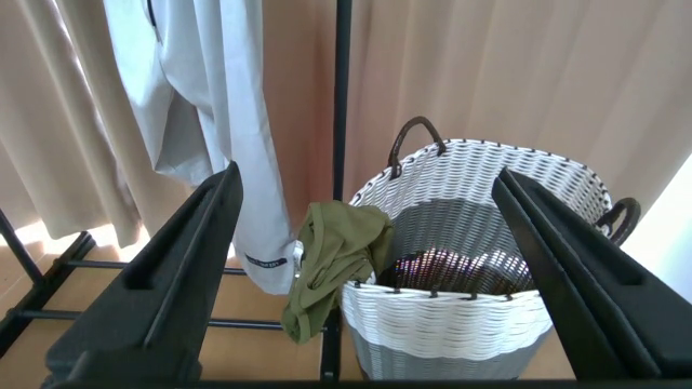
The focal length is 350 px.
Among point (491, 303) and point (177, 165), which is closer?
point (491, 303)

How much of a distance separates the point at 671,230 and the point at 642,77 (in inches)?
15.94

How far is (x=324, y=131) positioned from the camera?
0.818m

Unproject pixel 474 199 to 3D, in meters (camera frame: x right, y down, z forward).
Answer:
(0.283, 0.010, 0.757)

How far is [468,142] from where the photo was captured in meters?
0.676

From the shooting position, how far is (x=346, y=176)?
0.870 meters

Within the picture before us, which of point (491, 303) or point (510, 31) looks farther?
point (510, 31)

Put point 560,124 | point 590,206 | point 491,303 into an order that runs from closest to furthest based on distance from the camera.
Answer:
point 491,303, point 590,206, point 560,124

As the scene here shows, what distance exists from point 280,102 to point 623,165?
2.624 feet

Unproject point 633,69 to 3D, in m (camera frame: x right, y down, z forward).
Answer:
(0.571, -0.246, 0.682)

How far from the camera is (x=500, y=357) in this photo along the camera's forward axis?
42.8cm

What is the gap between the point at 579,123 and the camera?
2.542ft

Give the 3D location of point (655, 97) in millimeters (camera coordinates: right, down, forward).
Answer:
(635, -197, 703)

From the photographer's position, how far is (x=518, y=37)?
2.296 ft

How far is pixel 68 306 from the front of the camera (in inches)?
32.02

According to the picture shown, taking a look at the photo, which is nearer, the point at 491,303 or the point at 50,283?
the point at 491,303

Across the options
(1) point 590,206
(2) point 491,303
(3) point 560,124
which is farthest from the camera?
(3) point 560,124

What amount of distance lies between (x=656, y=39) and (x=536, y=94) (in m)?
0.212

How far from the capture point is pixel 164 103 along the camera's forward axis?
64.7 cm

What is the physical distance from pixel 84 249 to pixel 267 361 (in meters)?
0.613

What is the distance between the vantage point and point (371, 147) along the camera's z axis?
0.823 m

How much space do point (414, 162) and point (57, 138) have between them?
76.1 centimetres

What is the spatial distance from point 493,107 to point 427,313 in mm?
577
